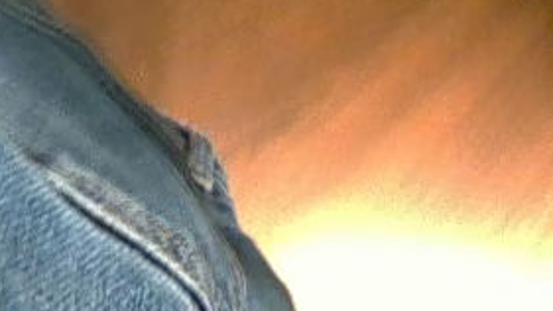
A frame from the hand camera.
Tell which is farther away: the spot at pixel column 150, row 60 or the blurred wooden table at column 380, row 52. the blurred wooden table at column 380, row 52
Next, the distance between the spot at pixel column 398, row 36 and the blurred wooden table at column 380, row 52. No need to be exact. around 3 cm
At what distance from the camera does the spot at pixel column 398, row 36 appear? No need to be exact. around 61 cm
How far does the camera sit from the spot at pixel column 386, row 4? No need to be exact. around 62 cm
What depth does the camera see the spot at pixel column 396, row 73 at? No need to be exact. around 60 cm
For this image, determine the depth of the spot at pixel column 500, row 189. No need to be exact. around 63 cm
